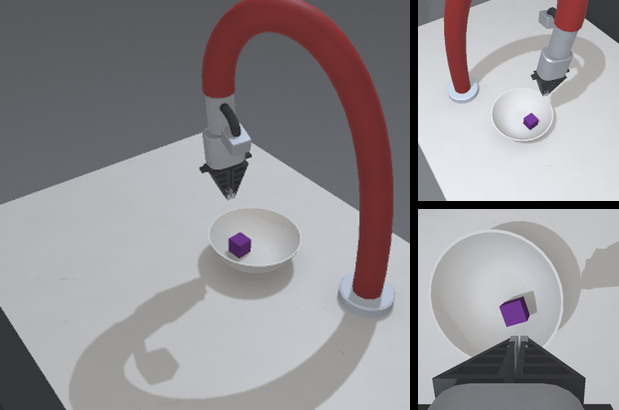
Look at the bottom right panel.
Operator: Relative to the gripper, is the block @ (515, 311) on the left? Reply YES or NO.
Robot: YES
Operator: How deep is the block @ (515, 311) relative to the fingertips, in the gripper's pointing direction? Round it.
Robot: 10 cm
